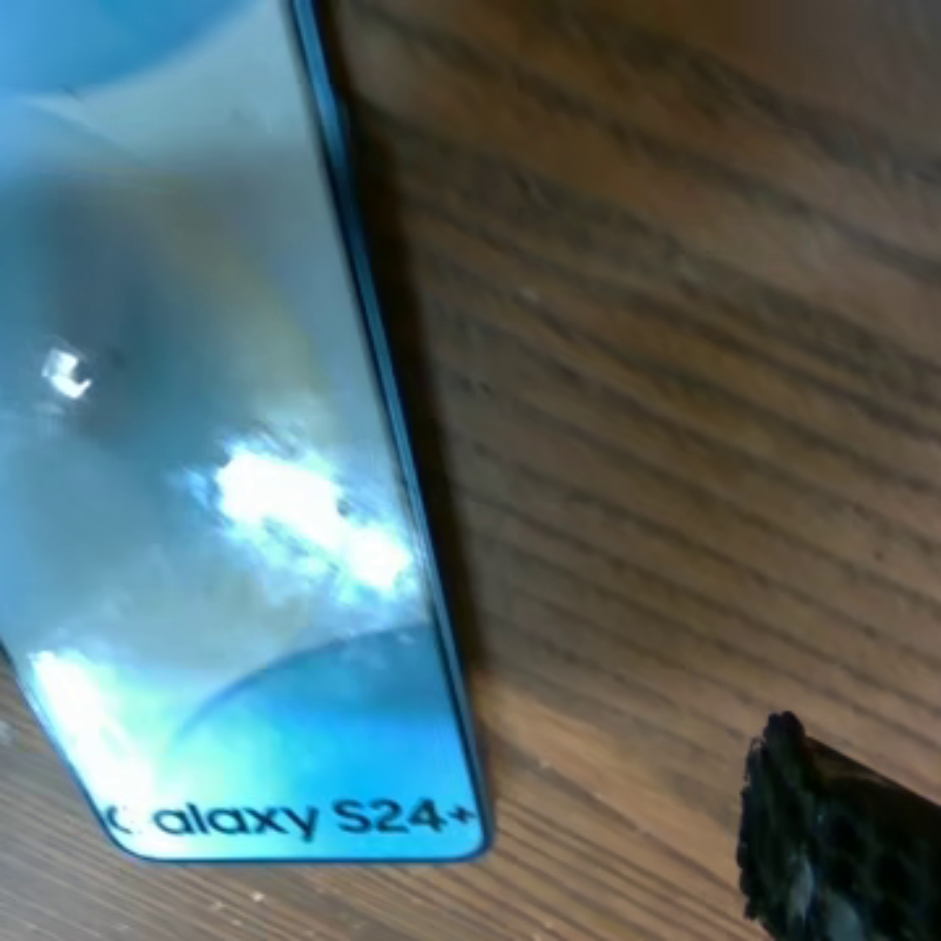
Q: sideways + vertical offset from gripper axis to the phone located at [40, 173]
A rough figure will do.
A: It's 3 cm to the left and 6 cm up.
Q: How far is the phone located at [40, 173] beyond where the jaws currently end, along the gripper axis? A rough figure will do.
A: The phone located at [40, 173] is 3 cm ahead.
